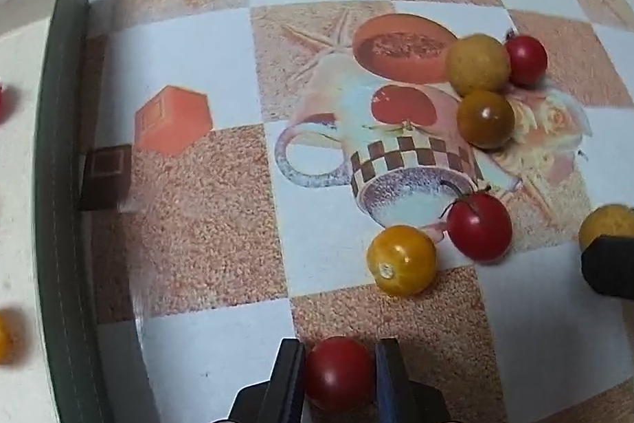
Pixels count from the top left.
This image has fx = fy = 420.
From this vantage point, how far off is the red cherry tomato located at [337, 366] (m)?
around 0.111m

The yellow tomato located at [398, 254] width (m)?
around 0.021m

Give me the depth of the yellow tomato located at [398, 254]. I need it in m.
around 0.125m

